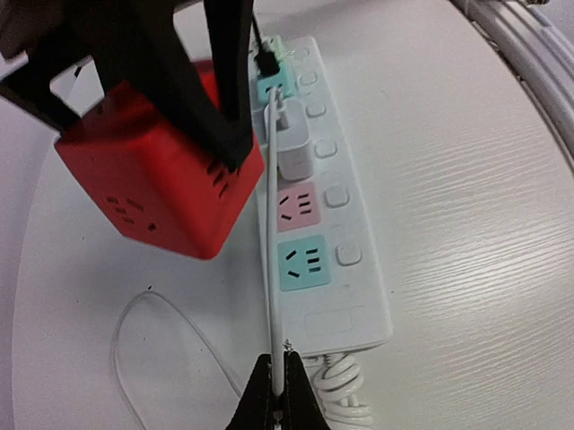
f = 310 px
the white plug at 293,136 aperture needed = 2 centimeters
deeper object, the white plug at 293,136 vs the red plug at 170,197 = the white plug
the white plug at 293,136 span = 6 centimeters
